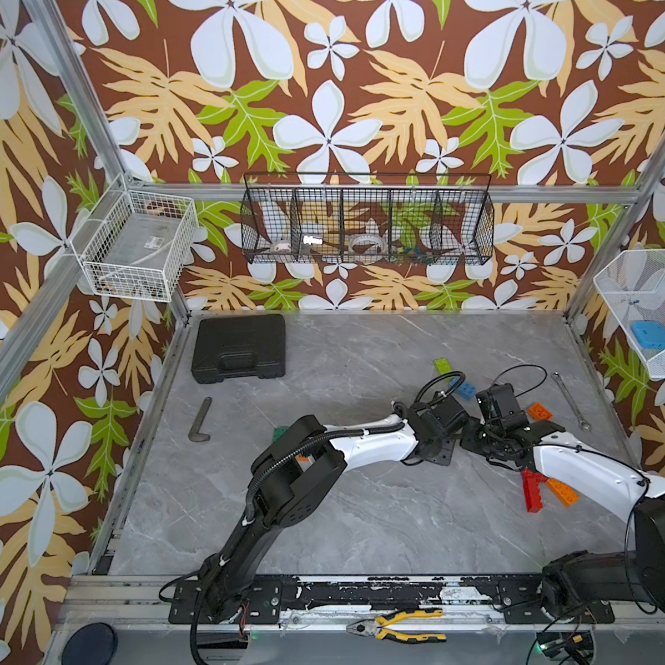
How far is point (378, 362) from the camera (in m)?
1.117
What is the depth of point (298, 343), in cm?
116.0
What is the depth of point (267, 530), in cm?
55.6
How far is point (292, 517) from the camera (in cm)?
52.8
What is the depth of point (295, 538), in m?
0.835
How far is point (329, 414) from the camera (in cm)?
100.8
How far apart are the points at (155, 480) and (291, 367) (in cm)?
41.8
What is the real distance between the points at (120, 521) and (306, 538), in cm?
41.0
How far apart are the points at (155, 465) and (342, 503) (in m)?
0.440
